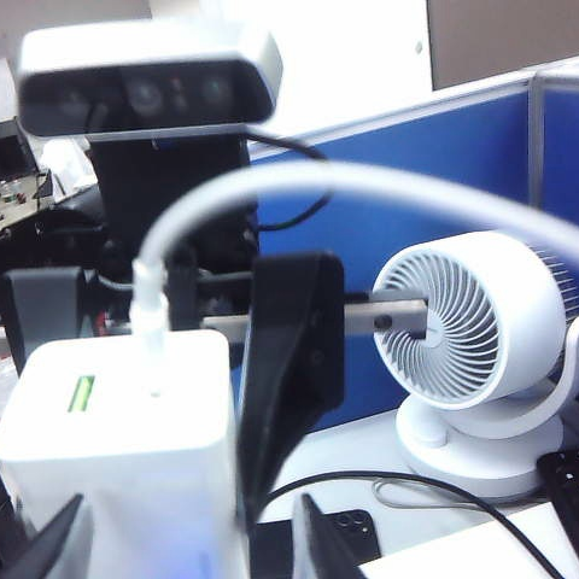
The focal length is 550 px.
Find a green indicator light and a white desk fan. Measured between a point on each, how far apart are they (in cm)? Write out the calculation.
Green indicator light: pixel (83, 389), depth ≈ 11.3 cm
White desk fan: pixel (477, 421), depth ≈ 67.2 cm
Gap across the image ≈ 34.7 cm
Depth gap = 67.2 - 11.3 = 55.9 cm
Total distance = sqrt(gap across the image^2 + depth gap^2) = sqrt(34.7^2 + 55.9^2) = 65.8 cm
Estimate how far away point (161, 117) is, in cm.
15.9
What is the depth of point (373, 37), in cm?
196.2
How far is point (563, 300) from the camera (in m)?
0.60
